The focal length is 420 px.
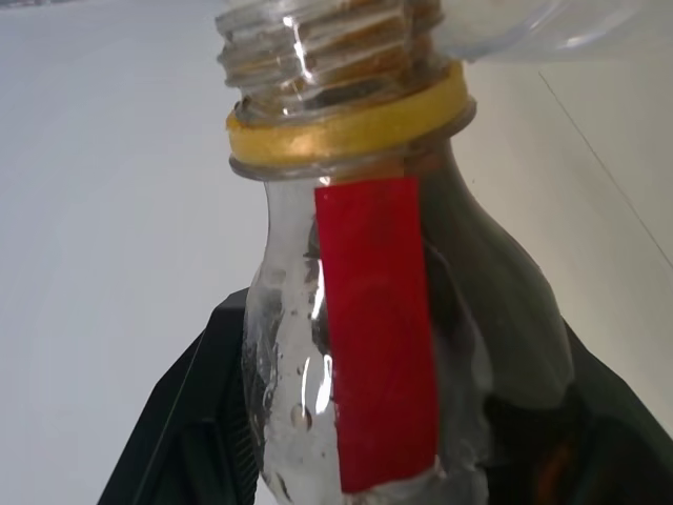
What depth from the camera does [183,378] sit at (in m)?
0.066

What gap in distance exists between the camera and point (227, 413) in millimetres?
63

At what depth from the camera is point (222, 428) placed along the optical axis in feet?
0.202

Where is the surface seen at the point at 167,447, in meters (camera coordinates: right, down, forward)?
(-0.024, 0.027, 0.058)

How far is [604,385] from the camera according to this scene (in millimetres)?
69

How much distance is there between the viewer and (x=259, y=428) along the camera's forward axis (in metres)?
0.067

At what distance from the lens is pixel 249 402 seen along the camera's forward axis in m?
0.067

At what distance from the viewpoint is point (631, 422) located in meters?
0.064

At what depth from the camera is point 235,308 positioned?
0.076m

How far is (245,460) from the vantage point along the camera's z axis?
0.068 metres
